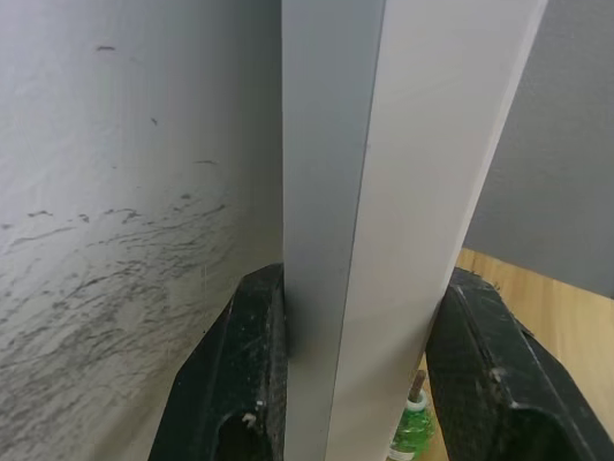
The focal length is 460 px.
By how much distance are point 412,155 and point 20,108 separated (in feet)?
0.175

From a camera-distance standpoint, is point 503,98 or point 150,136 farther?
point 150,136

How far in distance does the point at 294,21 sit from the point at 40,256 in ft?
0.172

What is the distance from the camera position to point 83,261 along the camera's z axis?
0.262 ft

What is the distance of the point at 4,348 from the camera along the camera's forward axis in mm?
73

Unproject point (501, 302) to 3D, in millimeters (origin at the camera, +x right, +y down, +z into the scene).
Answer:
(32, 12, 74)

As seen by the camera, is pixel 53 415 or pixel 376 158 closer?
pixel 376 158

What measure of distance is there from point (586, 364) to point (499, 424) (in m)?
0.468

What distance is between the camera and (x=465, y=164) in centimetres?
6.5

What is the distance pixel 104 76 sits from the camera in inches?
2.76

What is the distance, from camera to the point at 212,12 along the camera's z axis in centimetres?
8.3

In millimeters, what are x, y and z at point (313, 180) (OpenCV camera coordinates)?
(1, -8, 69)

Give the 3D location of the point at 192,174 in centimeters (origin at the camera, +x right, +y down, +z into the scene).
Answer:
(-2.4, -1.2, 9.6)

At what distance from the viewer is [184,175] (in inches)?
3.68

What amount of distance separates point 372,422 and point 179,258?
56 millimetres

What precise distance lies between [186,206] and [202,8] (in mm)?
39

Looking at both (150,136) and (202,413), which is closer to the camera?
(202,413)

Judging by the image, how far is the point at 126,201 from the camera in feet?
0.272

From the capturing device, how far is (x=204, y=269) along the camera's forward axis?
0.368ft

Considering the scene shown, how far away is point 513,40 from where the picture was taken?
2.22 inches
